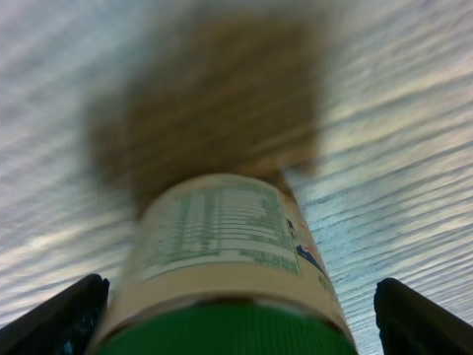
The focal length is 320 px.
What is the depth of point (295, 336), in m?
0.060
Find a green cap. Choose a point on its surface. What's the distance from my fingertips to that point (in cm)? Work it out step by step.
Where the fingertips would meet: pixel (249, 293), depth ≈ 9.5 cm
Green cap: pixel (217, 329), depth ≈ 5.9 cm
Forward = object depth − fingertip depth = 5.9 − 9.5 = -3.6 cm
Right of the fingertips ≈ -0.6 cm
Down from the fingertips ≈ -0.7 cm
Distance = √(forward² + right² + down²) = √((-3.6)² + (-0.6)² + (-0.7)²) = 3.7 cm
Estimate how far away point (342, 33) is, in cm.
9.9
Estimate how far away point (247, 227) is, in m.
0.085
